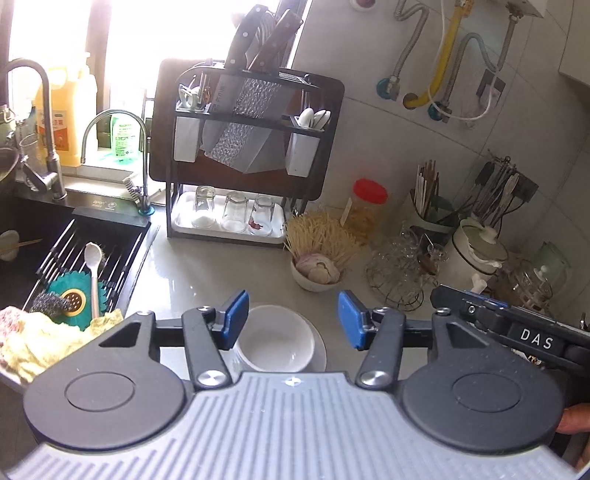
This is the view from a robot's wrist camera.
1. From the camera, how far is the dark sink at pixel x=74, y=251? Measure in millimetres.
547
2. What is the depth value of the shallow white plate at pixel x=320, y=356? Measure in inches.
16.3
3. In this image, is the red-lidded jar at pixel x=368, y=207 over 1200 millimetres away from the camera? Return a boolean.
false
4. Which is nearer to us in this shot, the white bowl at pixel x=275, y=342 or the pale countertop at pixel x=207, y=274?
white bowl
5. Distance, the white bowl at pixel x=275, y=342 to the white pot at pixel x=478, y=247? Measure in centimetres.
54.6
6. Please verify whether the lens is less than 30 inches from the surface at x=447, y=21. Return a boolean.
true
